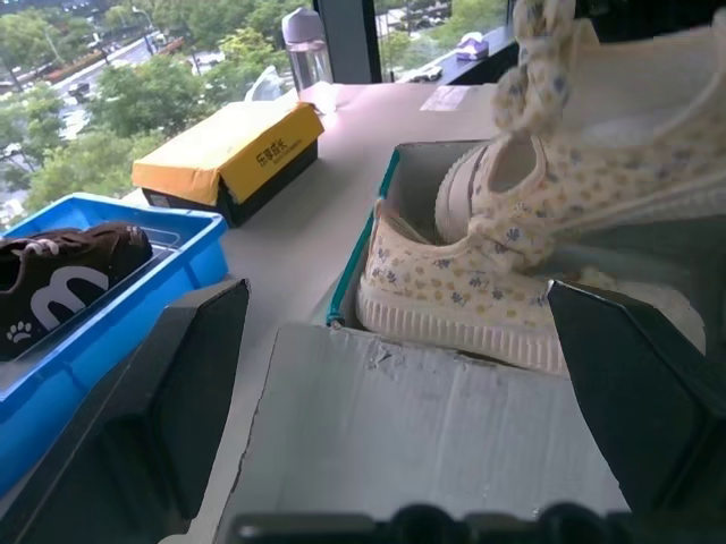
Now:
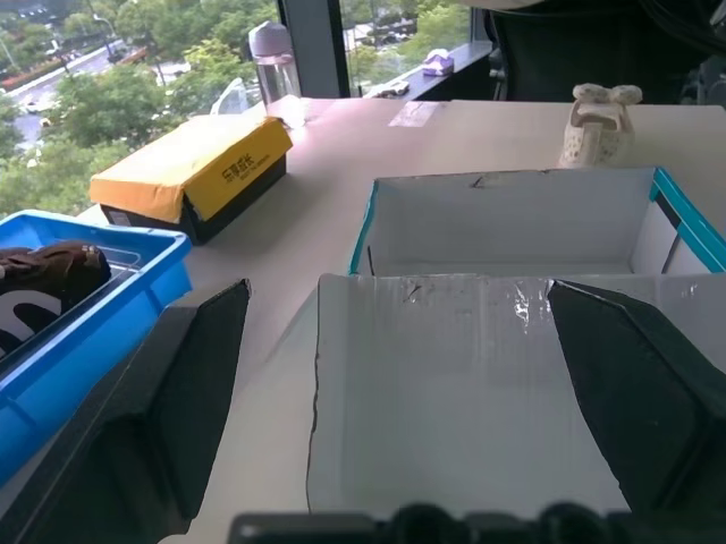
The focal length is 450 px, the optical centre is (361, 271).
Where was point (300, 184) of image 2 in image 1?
[331, 168]
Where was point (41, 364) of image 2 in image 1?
[91, 333]
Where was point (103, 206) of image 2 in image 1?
[145, 190]
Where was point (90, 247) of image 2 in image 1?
[133, 228]
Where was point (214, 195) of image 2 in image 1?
[249, 178]
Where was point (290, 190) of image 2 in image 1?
[322, 175]
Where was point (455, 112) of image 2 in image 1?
[488, 95]
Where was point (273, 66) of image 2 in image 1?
[306, 52]
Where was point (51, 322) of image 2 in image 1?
[100, 296]
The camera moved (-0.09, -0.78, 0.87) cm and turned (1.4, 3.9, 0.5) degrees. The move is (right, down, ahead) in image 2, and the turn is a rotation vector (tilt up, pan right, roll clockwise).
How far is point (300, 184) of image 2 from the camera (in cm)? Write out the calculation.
In image 1: (331, 168)
Lens distortion: small
Without the rotation = (331, 168) rotated by (-1.4, -3.9, -0.5) degrees = (299, 179)
Shift in y = 179 − 184 = -5 px, too small to triangulate
Estimated depth ≈ 56.9 cm
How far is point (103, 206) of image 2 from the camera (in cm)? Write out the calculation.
In image 1: (145, 190)
Lens distortion: small
Without the rotation = (145, 190) rotated by (-1.4, -3.9, -0.5) degrees = (106, 201)
Shift in y = 201 − 206 = -5 px, too small to triangulate
Estimated depth ≈ 48.3 cm
